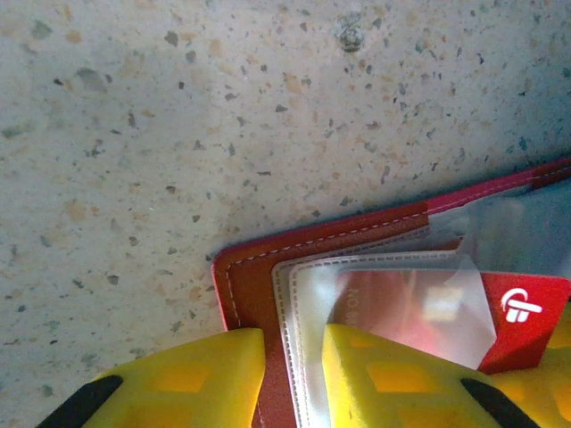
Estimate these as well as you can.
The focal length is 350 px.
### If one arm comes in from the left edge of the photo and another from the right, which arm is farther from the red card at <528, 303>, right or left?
left

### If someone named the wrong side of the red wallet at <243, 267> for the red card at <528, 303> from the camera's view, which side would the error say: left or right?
left

